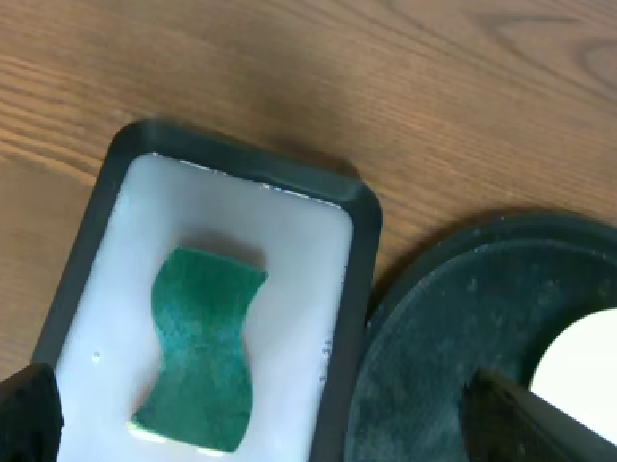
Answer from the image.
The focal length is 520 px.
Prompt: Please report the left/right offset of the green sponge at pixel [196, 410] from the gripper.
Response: left 0.038 meters

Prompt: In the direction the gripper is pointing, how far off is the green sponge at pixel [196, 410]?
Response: about 0.151 meters

